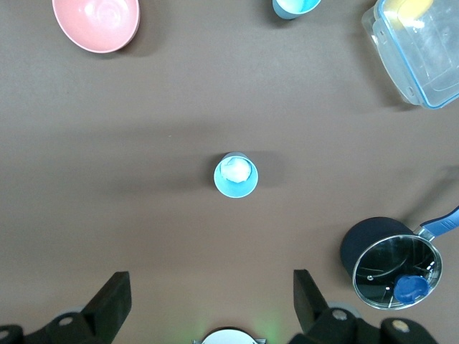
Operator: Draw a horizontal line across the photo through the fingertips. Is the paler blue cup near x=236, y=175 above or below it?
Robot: above
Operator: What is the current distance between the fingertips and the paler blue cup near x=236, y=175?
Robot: 390 mm
